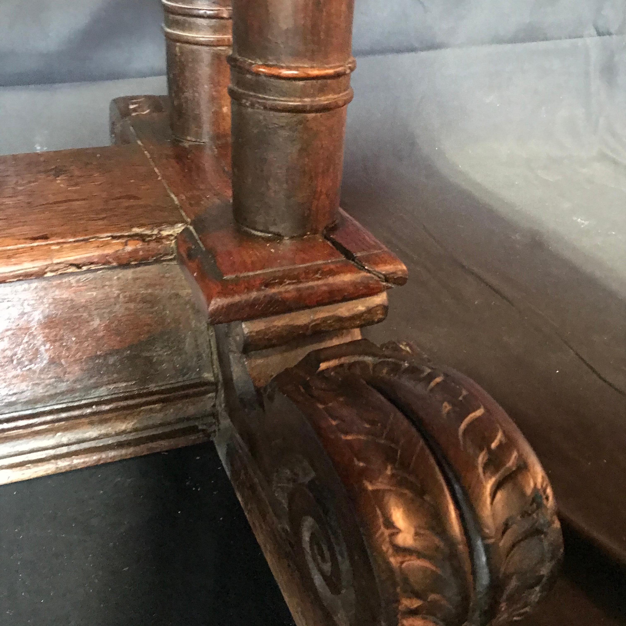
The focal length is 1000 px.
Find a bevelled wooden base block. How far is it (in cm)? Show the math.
Pixel: (246, 254)
Edges: (111, 119), (354, 299)
Size in pixels = √((354 - 111)² + (299 - 119)²) = 302 px
Actual size ≈ 22.0 cm
Depth = focal length × actual size / size in pixels = 1000 × 22.0 / 302 = 72.8 cm
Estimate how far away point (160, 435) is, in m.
0.852
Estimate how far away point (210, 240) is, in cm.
73.4
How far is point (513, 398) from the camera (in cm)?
88.7
